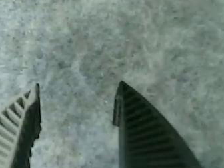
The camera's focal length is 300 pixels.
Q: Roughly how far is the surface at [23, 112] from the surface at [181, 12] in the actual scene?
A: About 0.076 m.
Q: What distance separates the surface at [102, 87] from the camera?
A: Close to 0.133 m.
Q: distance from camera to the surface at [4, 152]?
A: Roughly 0.090 m.
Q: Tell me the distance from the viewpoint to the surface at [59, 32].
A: Estimated at 0.125 m.
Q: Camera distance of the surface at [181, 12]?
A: The surface at [181, 12] sits about 0.128 m away.
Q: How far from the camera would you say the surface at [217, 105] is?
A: It's 0.142 m away.
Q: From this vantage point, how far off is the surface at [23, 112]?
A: About 0.107 m from the camera.
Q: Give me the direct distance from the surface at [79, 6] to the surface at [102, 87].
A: Estimated: 0.037 m.
